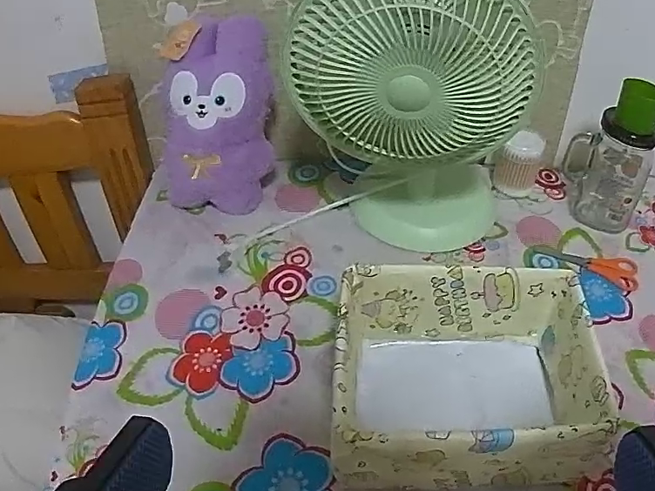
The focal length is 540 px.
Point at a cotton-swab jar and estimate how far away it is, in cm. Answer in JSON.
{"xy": [521, 163], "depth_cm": 63.4}
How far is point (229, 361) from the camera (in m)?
0.48
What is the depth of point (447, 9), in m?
0.36
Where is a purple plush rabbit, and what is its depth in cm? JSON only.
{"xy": [216, 117], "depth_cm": 55.0}
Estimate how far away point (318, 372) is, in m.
0.47
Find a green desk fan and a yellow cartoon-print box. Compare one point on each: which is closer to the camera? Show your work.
Green desk fan: at (415, 96), depth ≈ 40.9 cm
Yellow cartoon-print box: at (471, 457), depth ≈ 34.6 cm
Comparison: 34.6 < 40.9
Closer to the camera: yellow cartoon-print box
